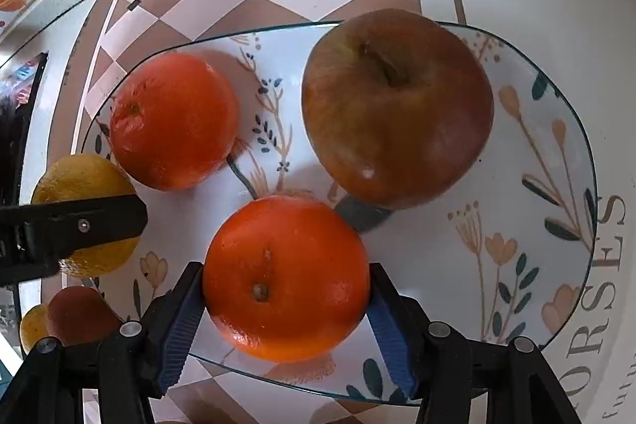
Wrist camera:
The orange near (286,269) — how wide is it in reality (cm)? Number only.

5.7

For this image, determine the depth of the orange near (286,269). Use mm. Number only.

91

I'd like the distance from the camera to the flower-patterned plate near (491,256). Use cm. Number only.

10.8

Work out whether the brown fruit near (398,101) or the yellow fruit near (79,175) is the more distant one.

yellow fruit

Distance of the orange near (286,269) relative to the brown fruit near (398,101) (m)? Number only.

0.058

